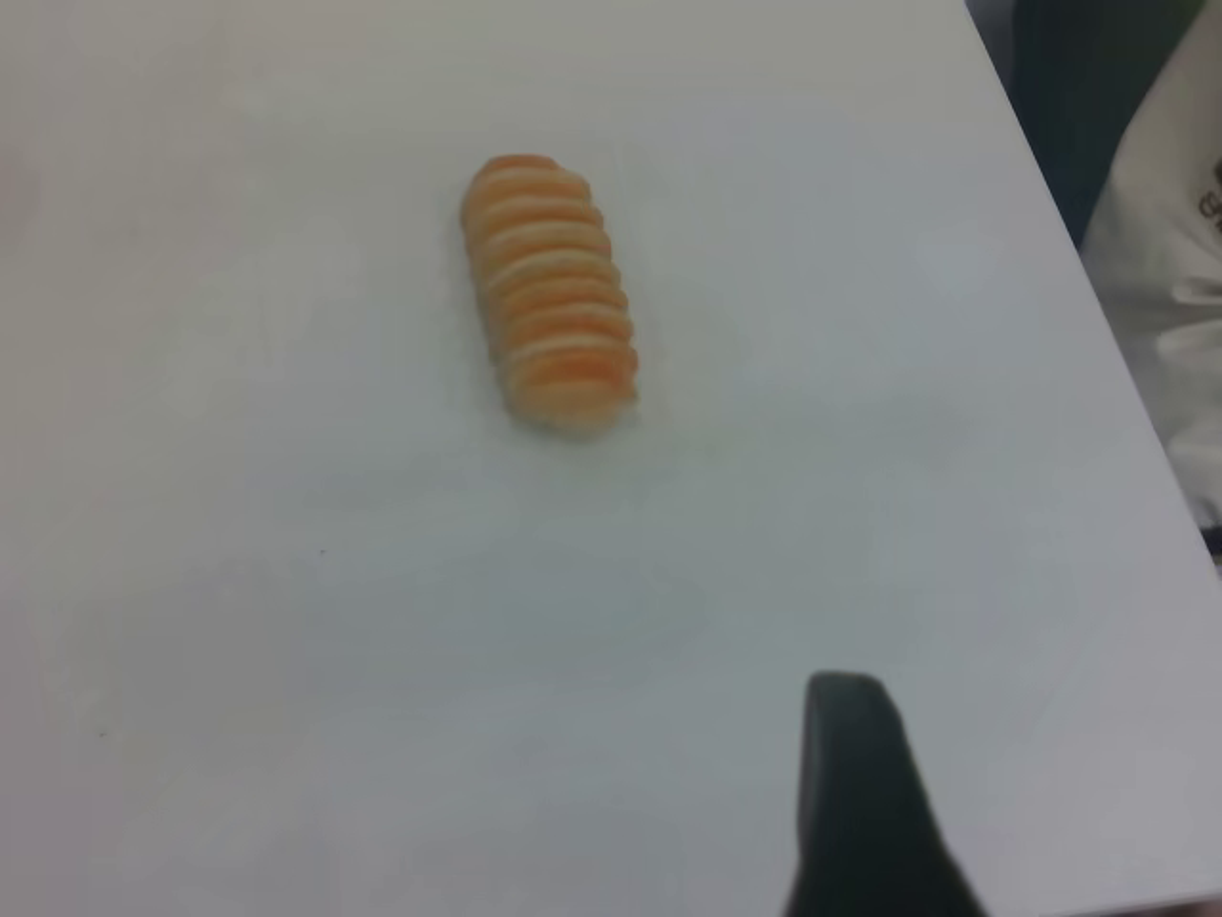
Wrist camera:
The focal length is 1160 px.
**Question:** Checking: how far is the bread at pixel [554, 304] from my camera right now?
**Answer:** Around 486 mm

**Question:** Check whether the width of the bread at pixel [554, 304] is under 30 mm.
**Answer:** No

